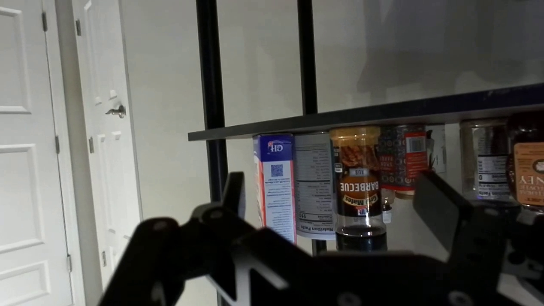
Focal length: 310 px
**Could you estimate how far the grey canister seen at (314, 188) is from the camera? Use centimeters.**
Maybe 39.9 cm.

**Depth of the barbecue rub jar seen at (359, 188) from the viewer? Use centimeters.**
About 33.5 cm.

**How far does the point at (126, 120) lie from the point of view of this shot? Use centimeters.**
That's 158.4 cm.

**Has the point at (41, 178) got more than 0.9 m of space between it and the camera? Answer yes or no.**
Yes.

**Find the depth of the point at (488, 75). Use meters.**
I'd say 0.557 m.

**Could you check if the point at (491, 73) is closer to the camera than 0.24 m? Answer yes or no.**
No.

